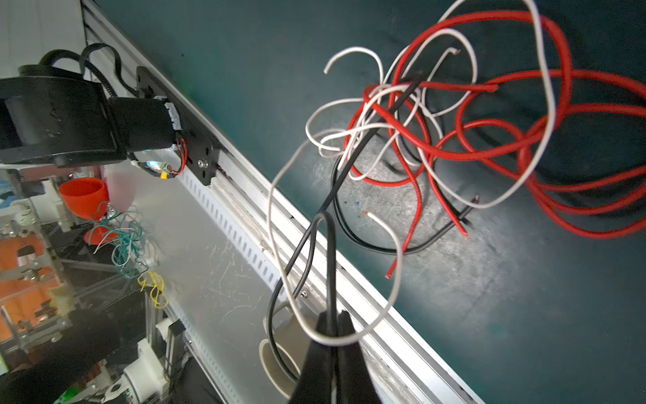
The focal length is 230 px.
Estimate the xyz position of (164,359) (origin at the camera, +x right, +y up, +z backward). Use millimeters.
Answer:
(-537, -483, -711)

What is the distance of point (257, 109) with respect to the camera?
23.8 centimetres

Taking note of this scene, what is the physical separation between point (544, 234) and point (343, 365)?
5.60 inches

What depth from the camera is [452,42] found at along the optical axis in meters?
0.136

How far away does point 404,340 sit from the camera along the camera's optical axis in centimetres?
20.9

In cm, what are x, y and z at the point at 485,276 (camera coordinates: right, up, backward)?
(10.4, -5.3, -15.8)

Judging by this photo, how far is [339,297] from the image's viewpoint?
0.241 m

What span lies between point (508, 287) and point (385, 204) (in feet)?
0.316

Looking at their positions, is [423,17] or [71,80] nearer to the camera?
[423,17]

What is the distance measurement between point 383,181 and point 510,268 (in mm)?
100

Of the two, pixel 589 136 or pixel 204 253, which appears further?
pixel 204 253

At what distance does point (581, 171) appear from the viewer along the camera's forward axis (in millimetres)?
120

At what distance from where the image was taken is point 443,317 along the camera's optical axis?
7.17 inches

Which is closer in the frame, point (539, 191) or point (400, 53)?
point (539, 191)

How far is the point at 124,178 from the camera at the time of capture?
20.69 inches

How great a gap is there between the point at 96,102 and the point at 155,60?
134 mm

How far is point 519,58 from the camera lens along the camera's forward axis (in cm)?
12.2
